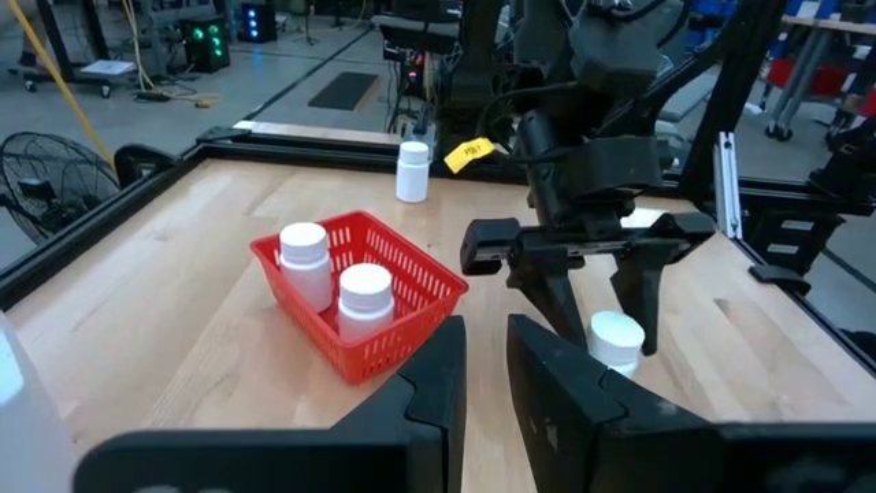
Operator: If I push the smooth round cap @ (303, 234) from its right side, will it move toward the centre or away from the centre of the photo?
Robot: away from the centre
Operator: Starting from the centre of the picture, which direction leads toward the smooth round cap @ (303, 234), left or right?
Robot: left
